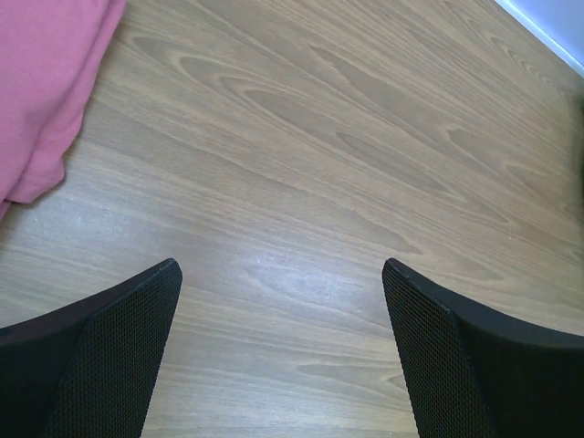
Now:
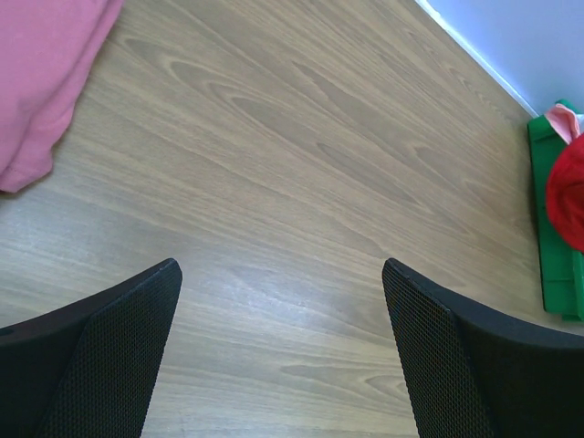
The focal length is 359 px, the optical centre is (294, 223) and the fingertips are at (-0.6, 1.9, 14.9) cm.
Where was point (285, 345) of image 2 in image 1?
[302, 344]
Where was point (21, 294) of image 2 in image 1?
[43, 299]
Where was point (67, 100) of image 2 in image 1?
[75, 108]
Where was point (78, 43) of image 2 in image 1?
[81, 49]
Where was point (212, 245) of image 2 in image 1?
[226, 245]
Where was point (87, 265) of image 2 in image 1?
[102, 269]
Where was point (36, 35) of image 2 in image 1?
[39, 44]
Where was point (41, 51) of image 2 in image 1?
[45, 61]
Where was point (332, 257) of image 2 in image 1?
[353, 253]
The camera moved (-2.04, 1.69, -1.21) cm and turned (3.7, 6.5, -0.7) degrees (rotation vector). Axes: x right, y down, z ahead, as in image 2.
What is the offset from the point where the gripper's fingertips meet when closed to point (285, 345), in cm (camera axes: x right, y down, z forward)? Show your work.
Same point in image 1: (302, 344)
Lens distortion: small
With the camera's turn undone = (302, 344) rotated by (-3.7, -6.5, 0.7) degrees = (259, 371)
Shift in x = 259 - 285 = -26 px
Pixels from centre = 259 - 294 = -35 px
Depth = (focal length · move right - pixels from centre · move ahead) / shift = (359 · (-2.04) - (-35) · (-1.21)) / (-26) = (-732.36 - 42.35) / (-26) = -774.71 / (-26) = 29.8 cm
Right of the camera = (x - centre x) · depth / focal length = (285 - 294) · 29.8 / 359 = -0.7 cm
Down from the camera = (y - centre y) · depth / focal length = (345 - 223) · 29.8 / 359 = 10.1 cm
Offset = (right, down, depth) - fingertips = (-0.7, 10.1, 29.8) - (-0.6, 1.9, 14.9) = (-0.1, 8.2, 14.9) cm
Between the fingers? no
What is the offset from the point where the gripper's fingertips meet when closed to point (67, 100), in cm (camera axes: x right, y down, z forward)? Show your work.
Same point in image 1: (75, 108)
Lens distortion: small
With the camera's turn undone = (75, 108) rotated by (-3.7, -6.5, 0.7) degrees = (21, 122)
Shift in x = 21 - 67 = -46 px
Pixels from centre = 21 - 294 = -273 px
Depth = (focal length · move right - pixels from centre · move ahead) / shift = (359 · (-2.04) - (-273) · (-1.21)) / (-46) = (-732.36 - 330.33) / (-46) = -1062.69 / (-46) = 23.1 cm
Right of the camera ≈ -14.9 cm
Down from the camera ≈ -8.0 cm
Offset = (right, down, depth) - fingertips = (-14.9, -8.0, 23.1) - (-0.6, 1.9, 14.9) = (-14.3, -9.9, 8.2) cm
Between the fingers? no
